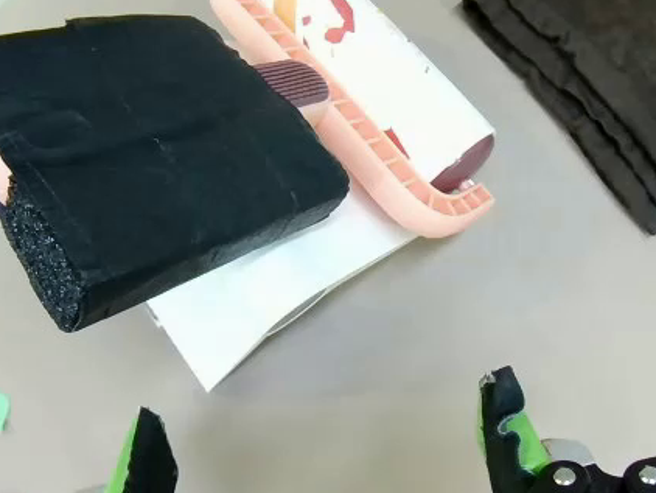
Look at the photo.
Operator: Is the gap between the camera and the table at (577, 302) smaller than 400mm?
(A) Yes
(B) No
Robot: (A)
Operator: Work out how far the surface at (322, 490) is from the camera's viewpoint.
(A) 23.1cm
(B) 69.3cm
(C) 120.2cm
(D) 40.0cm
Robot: (A)
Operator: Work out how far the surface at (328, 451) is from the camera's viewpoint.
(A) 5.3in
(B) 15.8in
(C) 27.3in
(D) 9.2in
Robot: (D)
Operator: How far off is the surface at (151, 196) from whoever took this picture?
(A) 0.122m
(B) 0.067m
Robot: (A)
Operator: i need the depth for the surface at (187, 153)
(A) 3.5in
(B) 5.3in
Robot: (B)
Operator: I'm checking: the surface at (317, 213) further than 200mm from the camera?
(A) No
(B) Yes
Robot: (A)
